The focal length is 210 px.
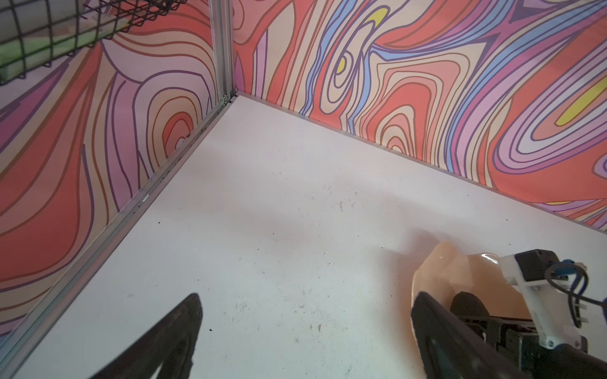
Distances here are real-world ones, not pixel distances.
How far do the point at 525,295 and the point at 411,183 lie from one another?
0.292 meters

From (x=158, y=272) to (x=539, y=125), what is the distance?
778mm

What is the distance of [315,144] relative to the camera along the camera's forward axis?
0.507 meters

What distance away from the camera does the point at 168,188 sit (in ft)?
1.186

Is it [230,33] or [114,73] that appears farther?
[230,33]

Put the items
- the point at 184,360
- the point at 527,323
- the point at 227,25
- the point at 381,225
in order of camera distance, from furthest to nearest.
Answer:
the point at 227,25 → the point at 381,225 → the point at 527,323 → the point at 184,360

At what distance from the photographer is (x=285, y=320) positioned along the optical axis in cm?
29.5

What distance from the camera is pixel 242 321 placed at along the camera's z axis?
0.283 m

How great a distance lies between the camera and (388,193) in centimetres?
47.3

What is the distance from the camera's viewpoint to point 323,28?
1.443 feet

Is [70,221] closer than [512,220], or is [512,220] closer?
[70,221]

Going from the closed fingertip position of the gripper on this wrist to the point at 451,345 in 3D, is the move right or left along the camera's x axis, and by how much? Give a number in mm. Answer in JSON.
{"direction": "right", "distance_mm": 49}

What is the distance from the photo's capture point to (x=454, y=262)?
0.355 m

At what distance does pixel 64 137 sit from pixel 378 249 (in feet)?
1.555

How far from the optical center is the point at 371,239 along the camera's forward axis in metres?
0.397

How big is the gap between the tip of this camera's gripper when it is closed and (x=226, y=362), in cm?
24.0

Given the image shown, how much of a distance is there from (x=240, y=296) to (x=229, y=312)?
0.88 inches

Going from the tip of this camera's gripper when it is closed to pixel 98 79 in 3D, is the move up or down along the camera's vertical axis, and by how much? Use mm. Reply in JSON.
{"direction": "up", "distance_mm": 177}

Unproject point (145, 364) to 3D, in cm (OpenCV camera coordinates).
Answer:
(-4.8, 5.0, 6.3)

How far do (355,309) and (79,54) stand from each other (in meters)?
0.466

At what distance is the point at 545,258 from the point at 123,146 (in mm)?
593

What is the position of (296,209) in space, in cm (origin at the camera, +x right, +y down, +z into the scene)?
(-1.6, 4.0, 39.7)

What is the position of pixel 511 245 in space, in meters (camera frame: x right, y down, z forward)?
(0.461, 0.124, 0.473)

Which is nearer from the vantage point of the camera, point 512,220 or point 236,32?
point 236,32

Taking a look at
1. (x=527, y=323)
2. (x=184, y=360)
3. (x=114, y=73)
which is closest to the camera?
(x=184, y=360)

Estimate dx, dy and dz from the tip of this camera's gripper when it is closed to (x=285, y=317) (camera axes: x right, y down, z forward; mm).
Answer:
(-27, 121, 203)

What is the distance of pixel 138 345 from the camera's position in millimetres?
66
